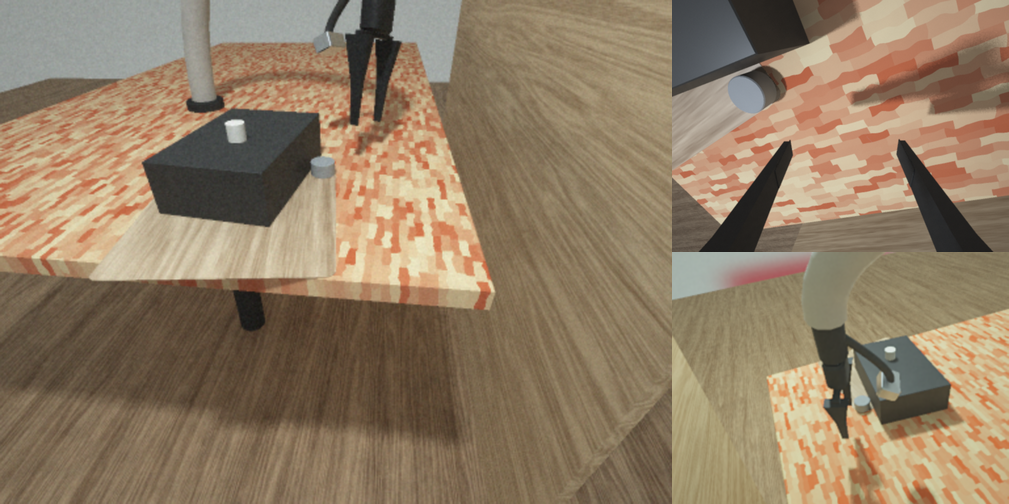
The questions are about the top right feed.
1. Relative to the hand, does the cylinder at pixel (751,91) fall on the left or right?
left
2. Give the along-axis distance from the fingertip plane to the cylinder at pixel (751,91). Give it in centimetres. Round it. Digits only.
5
